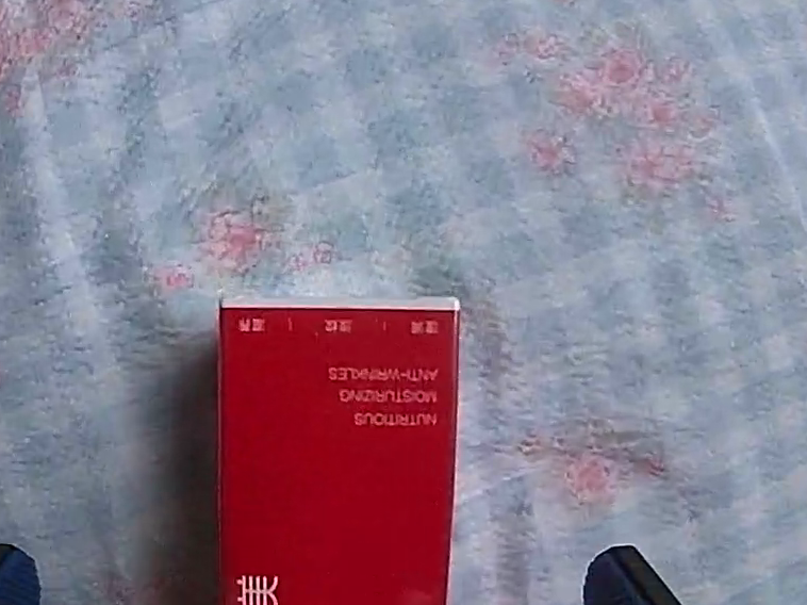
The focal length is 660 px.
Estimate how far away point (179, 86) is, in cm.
14.4
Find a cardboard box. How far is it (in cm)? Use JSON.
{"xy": [338, 402], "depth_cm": 10.9}
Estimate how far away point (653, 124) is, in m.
0.14
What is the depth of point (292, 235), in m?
0.14
